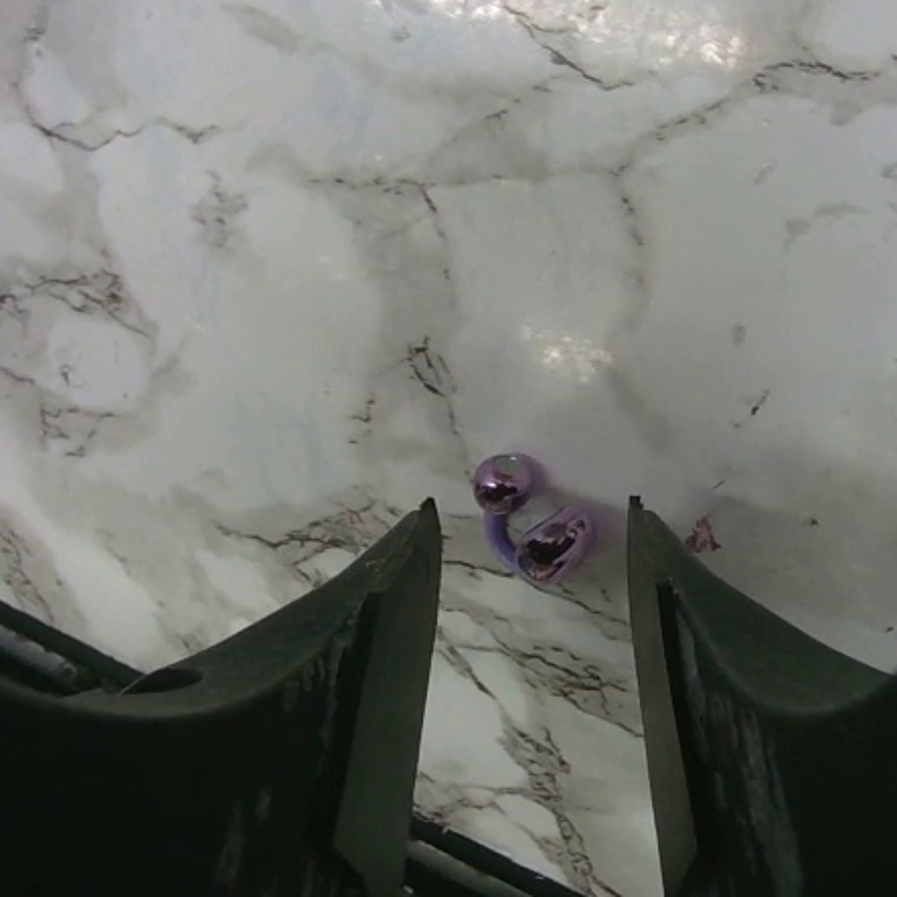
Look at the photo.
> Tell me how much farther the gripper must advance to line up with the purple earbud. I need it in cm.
0.6 centimeters
